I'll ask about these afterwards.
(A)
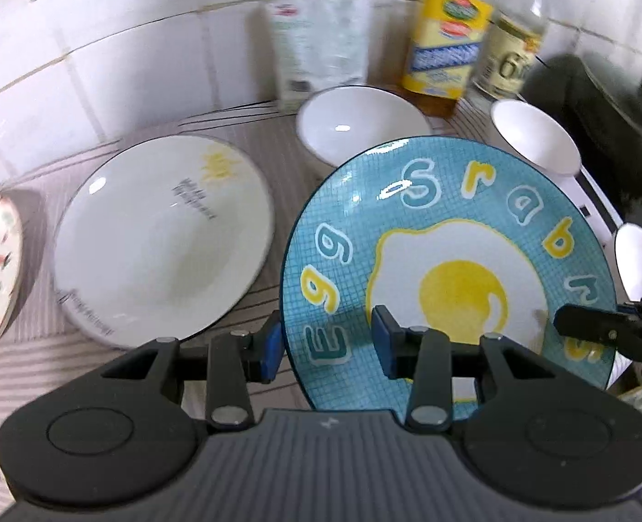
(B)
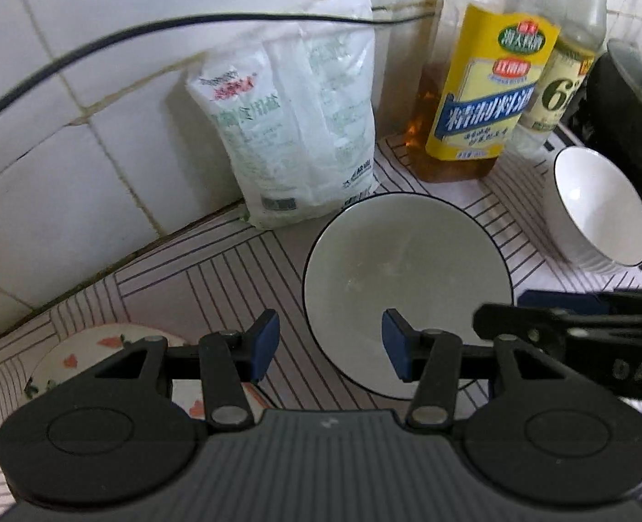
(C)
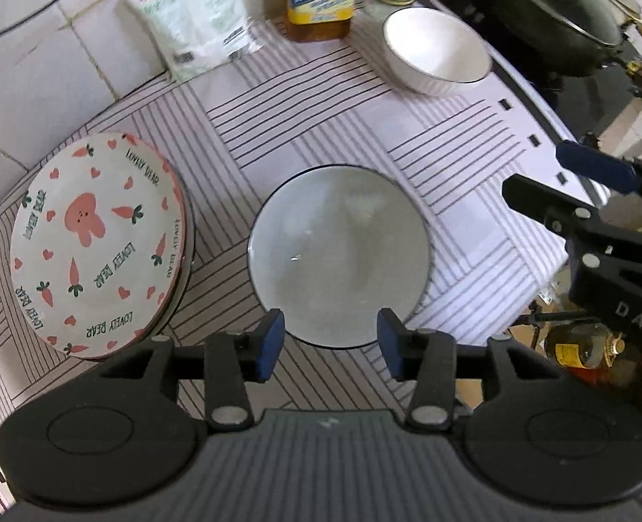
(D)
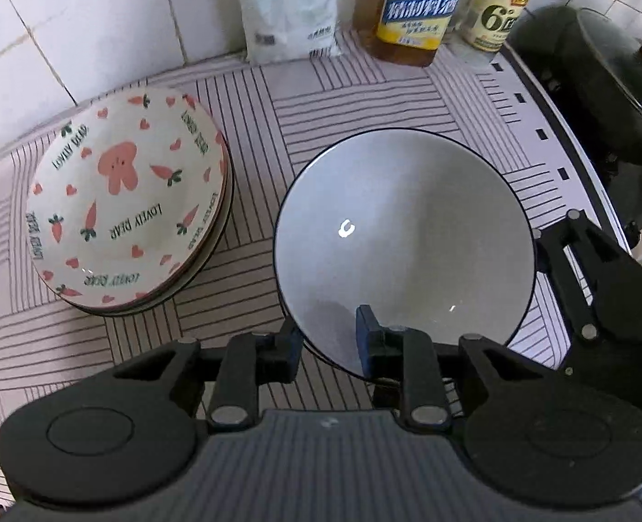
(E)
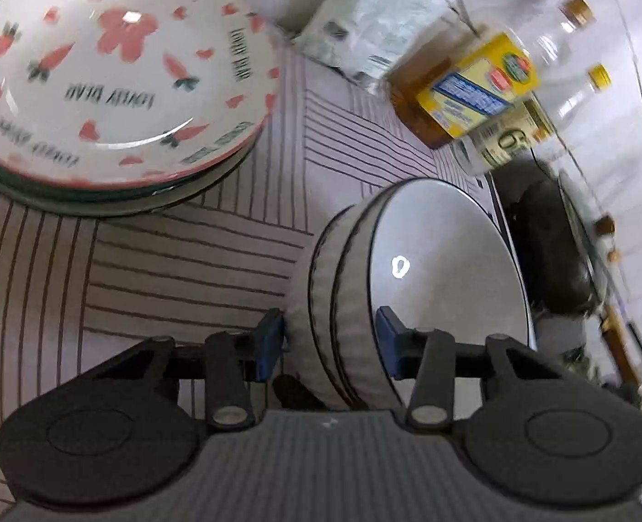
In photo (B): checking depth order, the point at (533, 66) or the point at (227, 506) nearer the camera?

the point at (227, 506)

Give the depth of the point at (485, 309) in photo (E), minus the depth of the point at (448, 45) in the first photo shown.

-9.0 centimetres

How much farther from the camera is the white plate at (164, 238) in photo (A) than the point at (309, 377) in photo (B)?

5.4 centimetres

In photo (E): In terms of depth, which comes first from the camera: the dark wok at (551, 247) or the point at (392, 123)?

the point at (392, 123)

